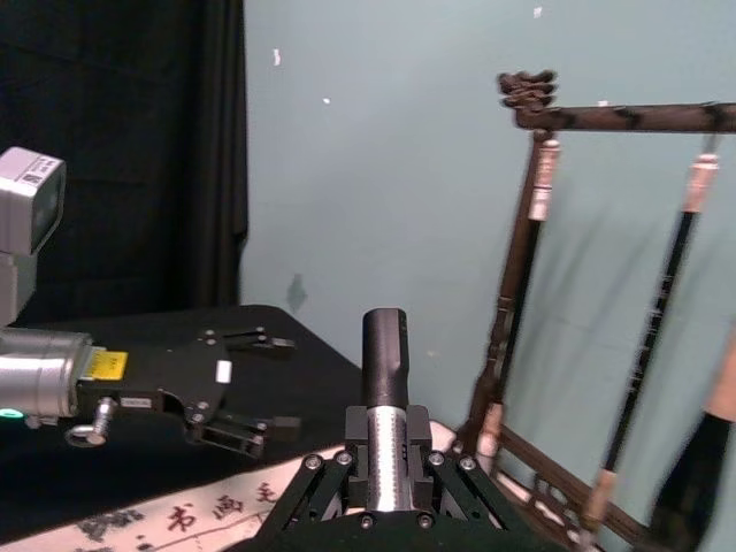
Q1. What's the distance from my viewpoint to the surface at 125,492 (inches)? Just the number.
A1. 14.7

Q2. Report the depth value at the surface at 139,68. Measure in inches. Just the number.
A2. 31.7

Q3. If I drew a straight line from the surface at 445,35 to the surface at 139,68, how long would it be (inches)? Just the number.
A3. 23.1

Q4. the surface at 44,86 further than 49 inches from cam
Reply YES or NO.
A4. NO

